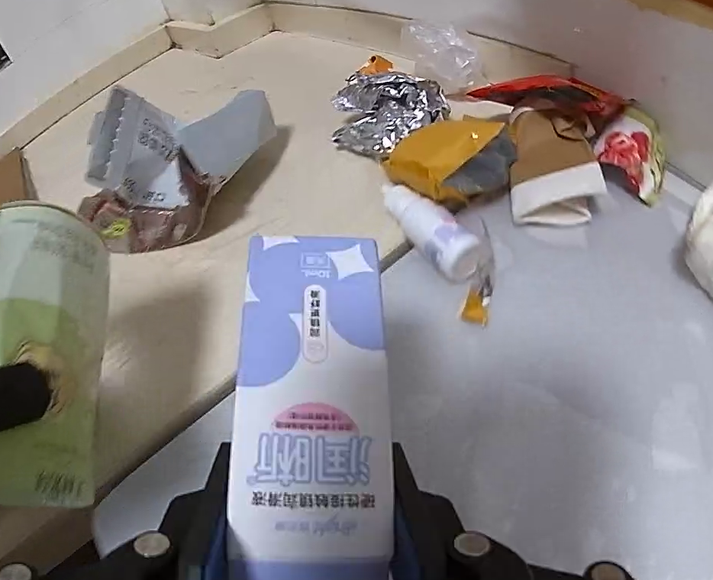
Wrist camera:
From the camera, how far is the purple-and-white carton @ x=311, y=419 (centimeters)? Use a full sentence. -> The z-distance from the camera to the purple-and-white carton @ x=311, y=419 is 9.6 cm.
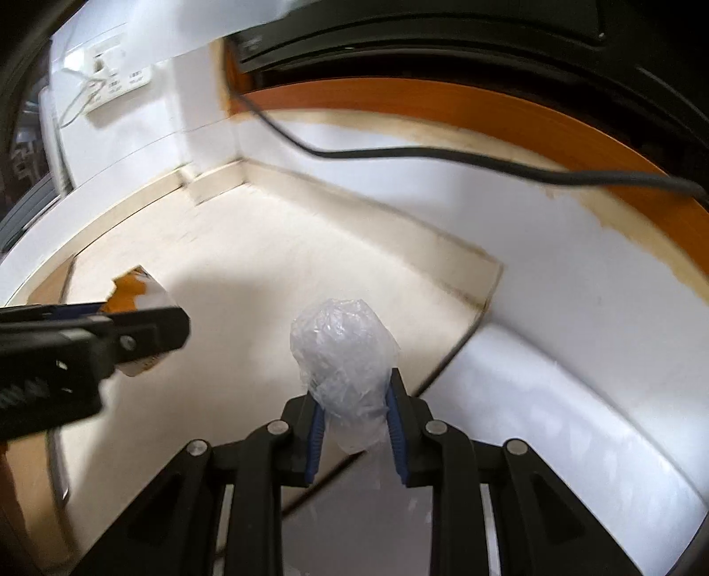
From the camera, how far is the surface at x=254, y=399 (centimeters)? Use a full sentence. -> The z-distance from the camera to the surface at x=254, y=399 is 14.4 cm.
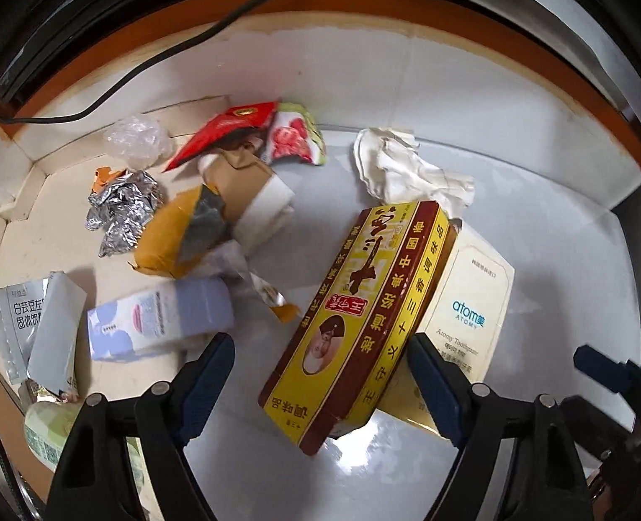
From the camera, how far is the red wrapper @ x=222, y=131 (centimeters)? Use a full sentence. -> The z-distance from the camera to the red wrapper @ x=222, y=131 is 15.5 cm.
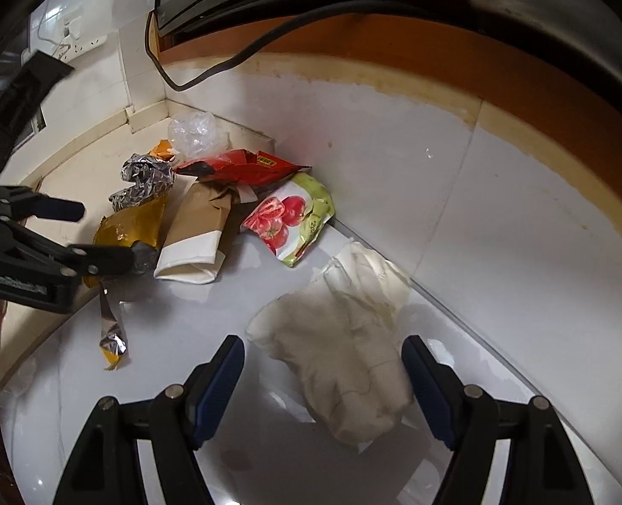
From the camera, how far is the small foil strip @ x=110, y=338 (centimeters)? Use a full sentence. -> The z-distance from the camera to the small foil strip @ x=110, y=338 is 11.8 cm.
